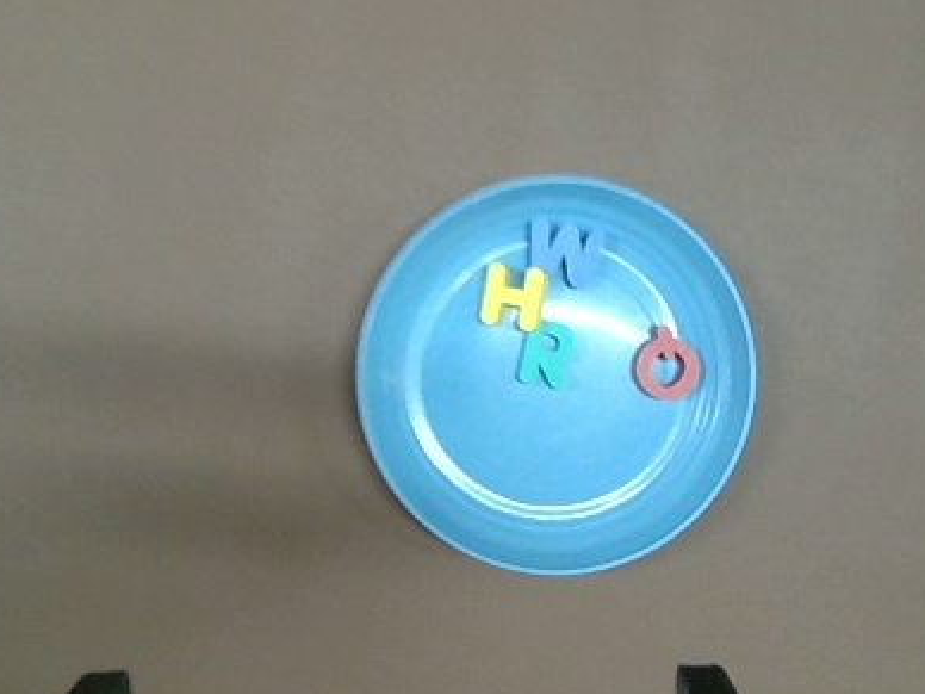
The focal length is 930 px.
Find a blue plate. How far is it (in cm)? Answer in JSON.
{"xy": [561, 375], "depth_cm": 47.3}
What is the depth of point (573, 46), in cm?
47.4
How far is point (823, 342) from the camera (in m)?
0.480
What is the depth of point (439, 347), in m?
0.472
